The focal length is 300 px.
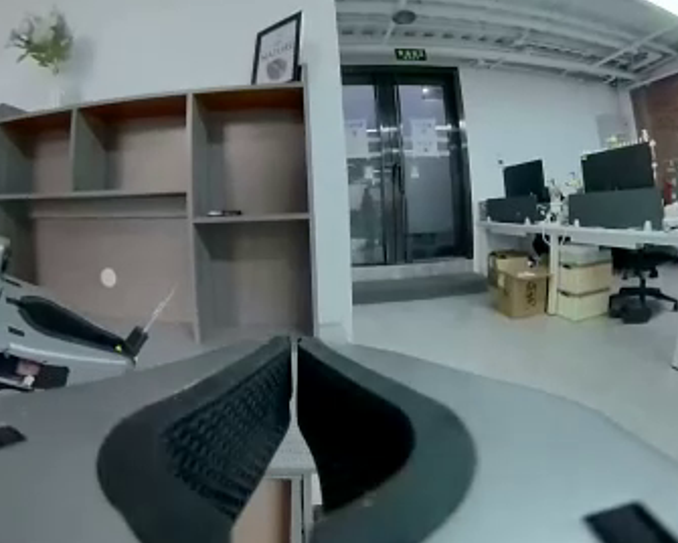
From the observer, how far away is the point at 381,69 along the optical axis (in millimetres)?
3180

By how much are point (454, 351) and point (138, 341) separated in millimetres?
2393

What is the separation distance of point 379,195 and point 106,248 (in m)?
3.176

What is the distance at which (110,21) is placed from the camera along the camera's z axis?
549 millimetres

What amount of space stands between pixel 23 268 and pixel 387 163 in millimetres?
3469

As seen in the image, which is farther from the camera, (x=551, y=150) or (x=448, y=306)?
(x=551, y=150)

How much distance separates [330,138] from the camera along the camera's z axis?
0.719m

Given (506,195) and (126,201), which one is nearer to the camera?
(126,201)

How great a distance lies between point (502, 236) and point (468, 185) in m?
0.788

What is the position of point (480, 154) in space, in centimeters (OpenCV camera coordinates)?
(182.4, -136.4, 352.7)

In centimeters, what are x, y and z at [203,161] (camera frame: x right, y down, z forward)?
(-32.1, -25.1, 64.1)

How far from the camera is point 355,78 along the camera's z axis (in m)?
3.168

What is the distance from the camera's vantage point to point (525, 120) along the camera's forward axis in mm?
3477

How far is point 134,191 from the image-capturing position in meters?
0.566

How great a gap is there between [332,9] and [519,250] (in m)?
3.940

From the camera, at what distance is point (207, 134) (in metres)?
0.654

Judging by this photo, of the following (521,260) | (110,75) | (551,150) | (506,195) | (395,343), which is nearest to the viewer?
(110,75)

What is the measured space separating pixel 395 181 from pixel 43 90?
11.243 feet

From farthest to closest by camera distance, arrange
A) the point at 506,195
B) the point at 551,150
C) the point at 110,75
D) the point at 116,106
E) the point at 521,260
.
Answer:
1. the point at 551,150
2. the point at 506,195
3. the point at 521,260
4. the point at 110,75
5. the point at 116,106

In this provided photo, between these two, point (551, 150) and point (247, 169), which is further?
point (551, 150)

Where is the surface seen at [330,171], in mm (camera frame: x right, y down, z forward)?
(-17, -249, 738)

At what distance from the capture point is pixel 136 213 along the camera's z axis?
693 mm

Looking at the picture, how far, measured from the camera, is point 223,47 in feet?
2.052
